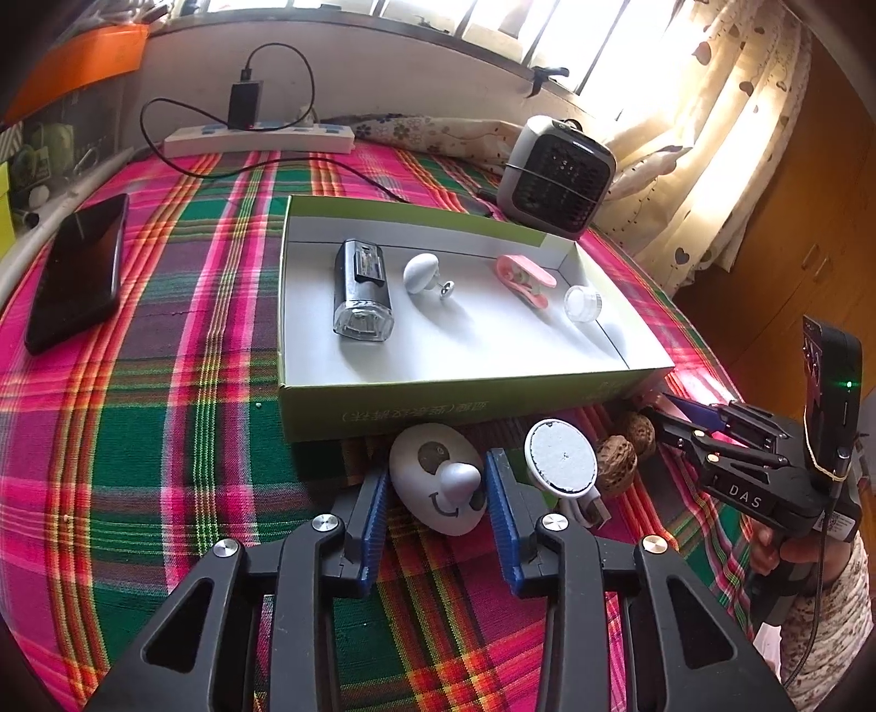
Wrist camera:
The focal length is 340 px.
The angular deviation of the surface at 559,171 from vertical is 8°.
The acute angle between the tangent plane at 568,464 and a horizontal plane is 1°.
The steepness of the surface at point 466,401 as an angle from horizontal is 89°.
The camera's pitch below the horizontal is 44°.
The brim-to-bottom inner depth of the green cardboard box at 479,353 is 1.4 inches.
